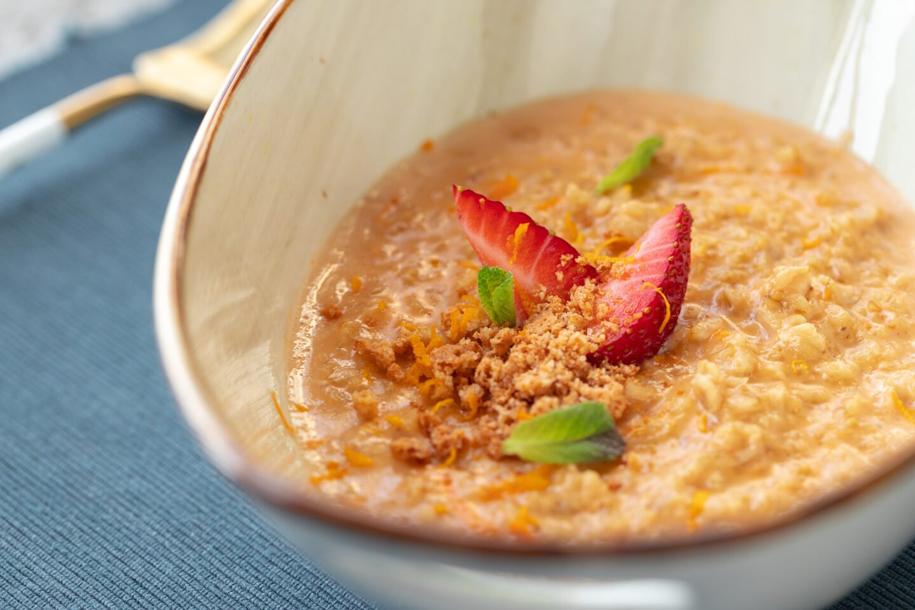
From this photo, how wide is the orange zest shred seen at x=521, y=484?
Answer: 0.3 centimeters
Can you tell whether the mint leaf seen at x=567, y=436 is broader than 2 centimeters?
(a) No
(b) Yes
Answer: a
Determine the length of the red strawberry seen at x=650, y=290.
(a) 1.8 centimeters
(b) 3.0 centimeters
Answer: b
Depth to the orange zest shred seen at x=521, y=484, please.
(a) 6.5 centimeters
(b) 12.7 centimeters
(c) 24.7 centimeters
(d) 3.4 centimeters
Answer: c
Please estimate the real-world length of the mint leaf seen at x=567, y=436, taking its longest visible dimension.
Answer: 1.9 centimeters
